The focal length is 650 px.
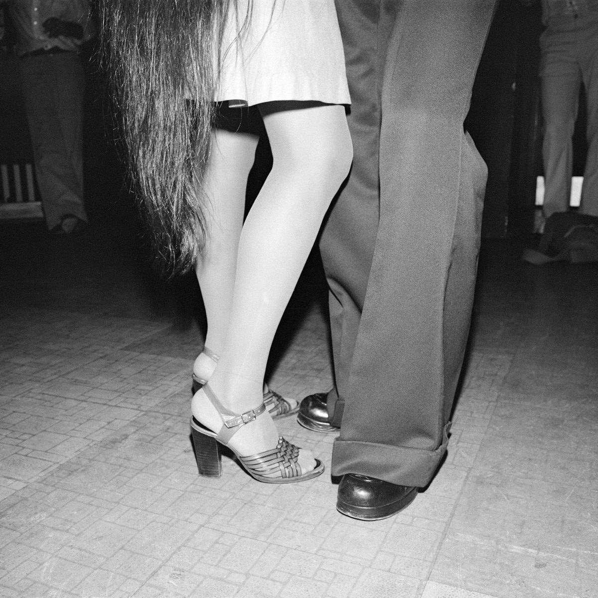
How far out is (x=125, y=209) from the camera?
496 cm

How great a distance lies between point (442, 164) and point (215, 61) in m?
0.40

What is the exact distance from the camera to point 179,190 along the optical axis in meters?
1.10

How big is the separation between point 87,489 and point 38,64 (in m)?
3.77

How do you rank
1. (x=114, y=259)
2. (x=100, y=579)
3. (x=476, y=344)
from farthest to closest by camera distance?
(x=114, y=259)
(x=476, y=344)
(x=100, y=579)

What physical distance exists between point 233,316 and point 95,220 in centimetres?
435

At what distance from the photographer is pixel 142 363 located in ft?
5.92

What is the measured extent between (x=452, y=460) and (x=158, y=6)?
95 centimetres

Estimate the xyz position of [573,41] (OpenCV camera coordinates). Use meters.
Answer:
(1.49, -1.40, 3.50)

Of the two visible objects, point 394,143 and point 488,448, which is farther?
point 488,448

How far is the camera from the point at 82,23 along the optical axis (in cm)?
374

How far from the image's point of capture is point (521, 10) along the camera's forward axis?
3.86 meters

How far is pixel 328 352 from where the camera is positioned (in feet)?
6.15

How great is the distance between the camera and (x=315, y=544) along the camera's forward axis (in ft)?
3.22

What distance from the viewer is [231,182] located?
1285 mm

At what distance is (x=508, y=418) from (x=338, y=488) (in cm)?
48

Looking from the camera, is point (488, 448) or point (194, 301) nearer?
point (488, 448)

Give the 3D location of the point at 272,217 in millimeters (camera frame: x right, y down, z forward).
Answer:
(-44, -137, 1079)

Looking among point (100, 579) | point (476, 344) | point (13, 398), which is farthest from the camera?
point (476, 344)

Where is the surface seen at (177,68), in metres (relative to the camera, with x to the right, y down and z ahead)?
(-0.19, -0.37, 1.03)

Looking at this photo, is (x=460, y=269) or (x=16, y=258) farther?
(x=16, y=258)

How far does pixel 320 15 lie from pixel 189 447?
33.2 inches

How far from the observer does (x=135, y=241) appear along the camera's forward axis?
12.8 feet
